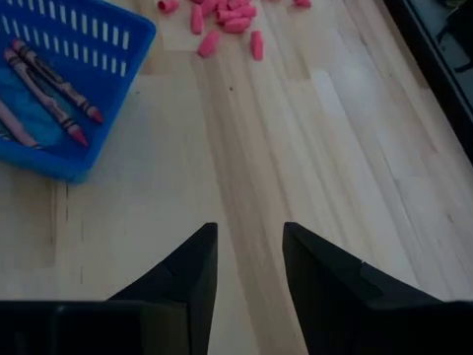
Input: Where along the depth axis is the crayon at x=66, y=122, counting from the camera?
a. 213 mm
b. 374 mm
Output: a
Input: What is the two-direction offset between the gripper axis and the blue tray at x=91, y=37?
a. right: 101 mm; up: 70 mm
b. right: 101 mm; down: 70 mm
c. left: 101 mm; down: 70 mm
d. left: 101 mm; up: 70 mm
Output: d
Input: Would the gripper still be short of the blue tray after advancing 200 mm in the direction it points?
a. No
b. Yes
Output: a
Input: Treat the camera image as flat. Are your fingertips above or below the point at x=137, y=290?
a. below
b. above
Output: b
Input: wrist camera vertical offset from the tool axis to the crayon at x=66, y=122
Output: Up: 16 mm
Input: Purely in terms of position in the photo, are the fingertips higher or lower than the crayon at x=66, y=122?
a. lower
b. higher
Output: a
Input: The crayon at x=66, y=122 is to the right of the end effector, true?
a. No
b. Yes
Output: a
